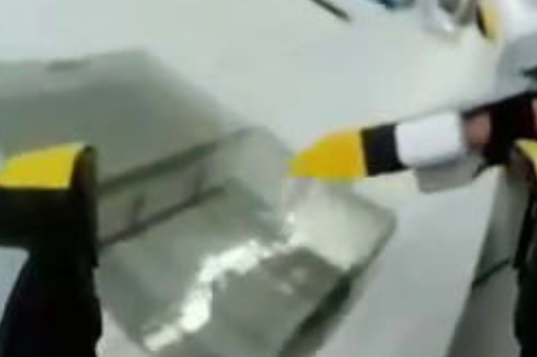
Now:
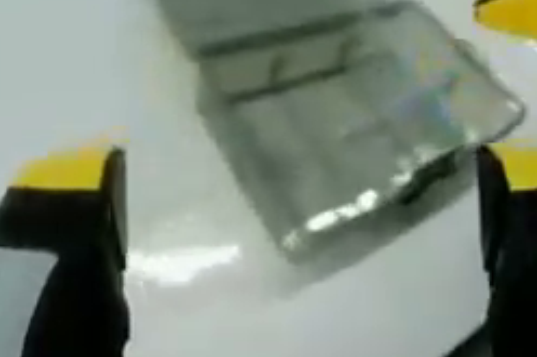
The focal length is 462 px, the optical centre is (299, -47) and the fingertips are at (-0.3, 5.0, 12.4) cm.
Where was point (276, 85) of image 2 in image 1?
[137, 225]
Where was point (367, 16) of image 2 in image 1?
[214, 147]
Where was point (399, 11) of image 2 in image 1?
[243, 139]
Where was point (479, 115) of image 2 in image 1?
[350, 235]
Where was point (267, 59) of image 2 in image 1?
[128, 199]
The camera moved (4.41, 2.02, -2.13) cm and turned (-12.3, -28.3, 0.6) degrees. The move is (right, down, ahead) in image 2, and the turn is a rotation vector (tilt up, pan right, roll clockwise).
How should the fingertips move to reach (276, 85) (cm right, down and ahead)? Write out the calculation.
Match in image 1: (137, 225)
Lens distortion: too large to triangulate
Estimated depth ≈ 28.1 cm
Right of the camera ≈ -1.5 cm
Down from the camera ≈ 8.3 cm
From the fingertips = (right, down, depth) - fingertips = (-1.5, 8.3, 28.1) - (-0.3, 5.0, 12.4) = (-1.2, 3.3, 15.7) cm
Would closing now pinch that exact spot? no
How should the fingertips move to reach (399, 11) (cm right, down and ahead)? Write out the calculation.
Match in image 1: (243, 139)
Lens distortion: too large to triangulate
Estimated depth ≈ 31.9 cm
Right of the camera = (x - centre x) * depth / focal length = (399 - 299) * 31.9 / 462 = 6.9 cm
Down from the camera = (y - centre y) * depth / focal length = (11 - (-47)) * 31.9 / 462 = 4.0 cm
From the fingertips = (right, down, depth) - fingertips = (6.9, 4.0, 31.9) - (-0.3, 5.0, 12.4) = (7.2, -1.0, 19.5) cm
Would closing now pinch that exact spot? no
